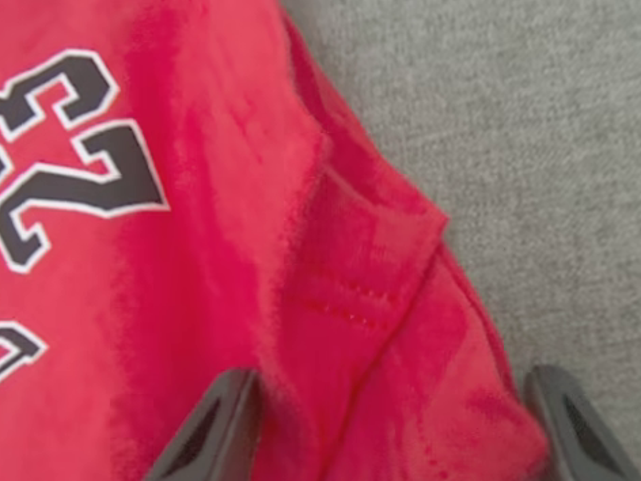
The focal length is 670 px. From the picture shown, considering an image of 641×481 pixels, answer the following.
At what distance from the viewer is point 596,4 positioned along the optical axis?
111mm

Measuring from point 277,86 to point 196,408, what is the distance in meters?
0.052

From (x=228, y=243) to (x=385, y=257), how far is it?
2.5 cm

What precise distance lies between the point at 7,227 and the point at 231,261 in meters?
0.037

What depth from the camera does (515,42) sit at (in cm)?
11.5

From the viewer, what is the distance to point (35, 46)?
12.6cm

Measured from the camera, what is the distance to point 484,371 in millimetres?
89

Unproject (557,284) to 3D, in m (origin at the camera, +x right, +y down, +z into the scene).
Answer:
(0.035, 0.006, 0.096)

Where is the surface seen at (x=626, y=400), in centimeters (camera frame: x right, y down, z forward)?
(4.3, 2.2, 8.7)

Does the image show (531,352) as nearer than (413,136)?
Yes

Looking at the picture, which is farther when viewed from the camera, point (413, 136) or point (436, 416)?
point (413, 136)

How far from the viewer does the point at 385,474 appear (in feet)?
0.291

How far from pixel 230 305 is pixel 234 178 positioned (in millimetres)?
20

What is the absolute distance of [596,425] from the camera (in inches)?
3.12

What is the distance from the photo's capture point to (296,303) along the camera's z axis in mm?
97

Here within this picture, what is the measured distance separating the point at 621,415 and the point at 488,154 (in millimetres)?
46

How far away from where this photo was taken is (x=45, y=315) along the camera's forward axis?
107 millimetres

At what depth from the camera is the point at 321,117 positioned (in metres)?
0.115

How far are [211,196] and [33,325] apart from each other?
1.32 inches

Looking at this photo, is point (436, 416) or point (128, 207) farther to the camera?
point (128, 207)

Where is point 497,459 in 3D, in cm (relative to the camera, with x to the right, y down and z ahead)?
(2.3, 2.9, 8.4)
